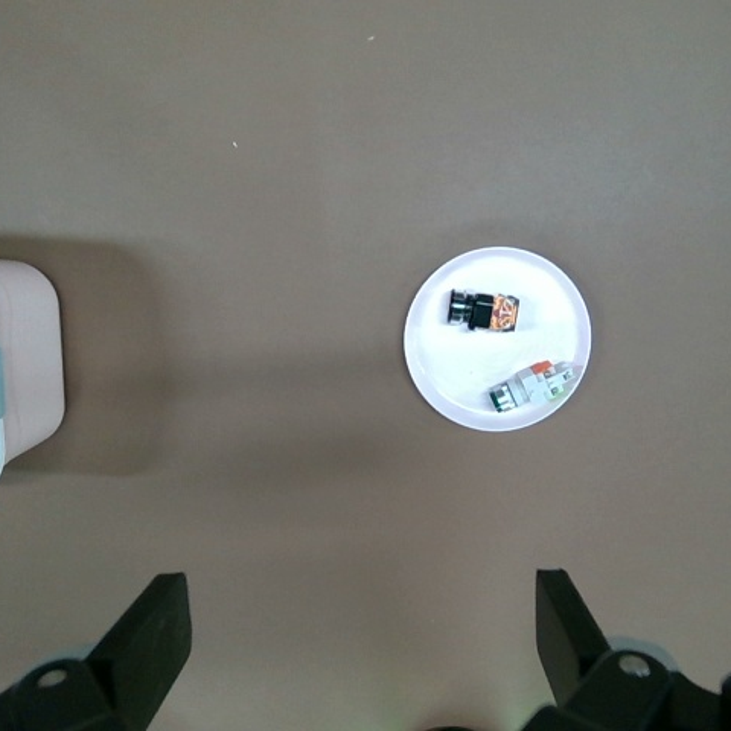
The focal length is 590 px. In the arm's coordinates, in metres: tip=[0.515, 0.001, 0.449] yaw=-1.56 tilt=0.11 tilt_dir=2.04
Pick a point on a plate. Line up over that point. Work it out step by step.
Plate: pixel (456, 361)
Spot straight below the gripper: (426, 357)
Gap right in the picture ≈ 0.029 m
Gap up in the picture ≈ -0.004 m
Picture right, in the arm's axes = (cos(yaw), sin(yaw)) = (cos(-1.56), sin(-1.56)) = (0.011, -1.000)
Picture up, in the arm's axes = (-sin(yaw), cos(yaw)) = (1.000, 0.011)
Move = gap right × picture right + gap up × picture up = 0.029 × (0.011, -1.000) + (-0.004) × (1.000, 0.011) = (-0.004, -0.029) m
Target = tip + move = (0.515, 0.001) + (-0.004, -0.029) = (0.511, -0.028) m
Distance to move = √((-0.004)² + (-0.029)²) = 0.029 m
Already lined up (within 0.02 m)? 0.029 ≥ 0.02, so no
